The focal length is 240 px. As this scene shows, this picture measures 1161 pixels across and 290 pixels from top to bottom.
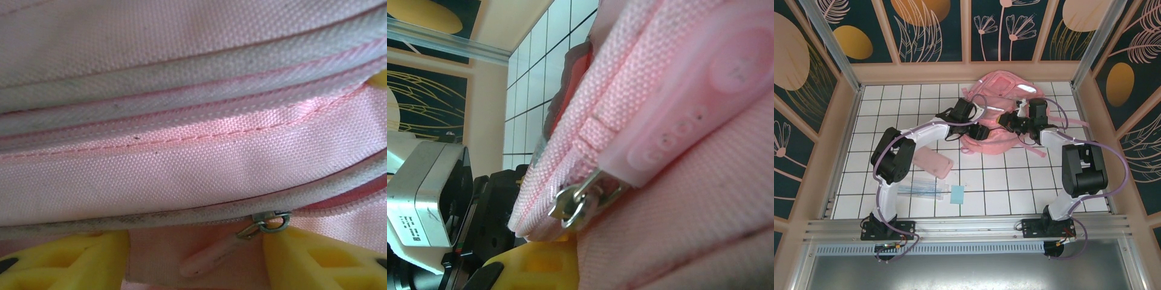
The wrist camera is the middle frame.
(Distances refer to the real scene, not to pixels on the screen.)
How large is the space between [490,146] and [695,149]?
0.77 m

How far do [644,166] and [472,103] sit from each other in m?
0.78

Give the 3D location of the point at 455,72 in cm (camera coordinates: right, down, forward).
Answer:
(-38.3, -23.2, 72.8)

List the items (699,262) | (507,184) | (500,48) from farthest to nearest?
(500,48) → (507,184) → (699,262)

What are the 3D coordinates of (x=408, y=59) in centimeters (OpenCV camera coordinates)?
(-48.7, -25.0, 67.0)

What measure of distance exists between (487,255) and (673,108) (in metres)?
0.15

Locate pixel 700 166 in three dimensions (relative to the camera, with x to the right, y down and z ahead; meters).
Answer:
(0.031, 0.005, 0.061)

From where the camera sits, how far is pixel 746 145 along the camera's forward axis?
0.187 feet

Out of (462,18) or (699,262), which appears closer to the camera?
(699,262)

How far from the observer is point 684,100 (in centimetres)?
5.8

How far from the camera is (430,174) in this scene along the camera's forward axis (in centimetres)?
10.8

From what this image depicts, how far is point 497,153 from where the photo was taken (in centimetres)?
77.1

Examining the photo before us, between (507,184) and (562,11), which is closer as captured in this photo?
(507,184)

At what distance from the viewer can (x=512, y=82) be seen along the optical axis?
0.69 meters

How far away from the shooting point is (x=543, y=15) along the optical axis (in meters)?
0.51

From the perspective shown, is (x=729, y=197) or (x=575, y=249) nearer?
(x=729, y=197)

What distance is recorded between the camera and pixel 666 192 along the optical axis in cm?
6.4

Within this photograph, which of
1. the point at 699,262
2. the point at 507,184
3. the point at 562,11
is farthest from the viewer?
the point at 562,11

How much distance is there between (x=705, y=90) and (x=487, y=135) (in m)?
0.78

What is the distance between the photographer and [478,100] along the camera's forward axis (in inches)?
29.77

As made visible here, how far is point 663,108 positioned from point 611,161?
1.9 cm

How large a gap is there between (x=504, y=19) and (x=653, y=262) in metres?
0.68

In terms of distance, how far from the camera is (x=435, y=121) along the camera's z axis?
0.70 m
